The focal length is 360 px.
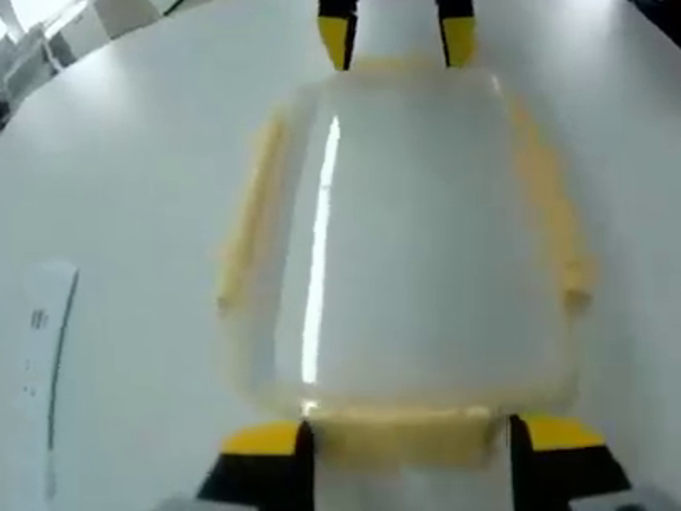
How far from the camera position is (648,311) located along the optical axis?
11.5 centimetres

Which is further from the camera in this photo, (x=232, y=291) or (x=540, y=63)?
(x=540, y=63)

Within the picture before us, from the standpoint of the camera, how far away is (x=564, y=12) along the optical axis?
25.9 centimetres

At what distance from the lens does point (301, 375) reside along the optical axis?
0.14 metres

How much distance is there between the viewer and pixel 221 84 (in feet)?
0.84

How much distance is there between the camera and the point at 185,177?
0.682 feet

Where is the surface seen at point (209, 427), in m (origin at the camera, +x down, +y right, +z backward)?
(0.072, -0.059, -0.132)

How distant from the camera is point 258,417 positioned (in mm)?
131

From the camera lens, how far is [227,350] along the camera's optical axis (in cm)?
14.8

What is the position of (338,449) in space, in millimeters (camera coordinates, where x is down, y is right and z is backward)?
(73, -3, -120)

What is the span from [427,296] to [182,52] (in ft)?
1.22

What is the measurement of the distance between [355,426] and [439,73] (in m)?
0.22

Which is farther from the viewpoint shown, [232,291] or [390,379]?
[232,291]

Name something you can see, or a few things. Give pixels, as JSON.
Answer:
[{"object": "clear storage box", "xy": [401, 259]}]

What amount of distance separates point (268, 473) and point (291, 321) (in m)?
0.07

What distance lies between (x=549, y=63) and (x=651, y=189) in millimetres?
133

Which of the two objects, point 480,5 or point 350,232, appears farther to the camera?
point 480,5

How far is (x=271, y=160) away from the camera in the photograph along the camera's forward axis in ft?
0.65
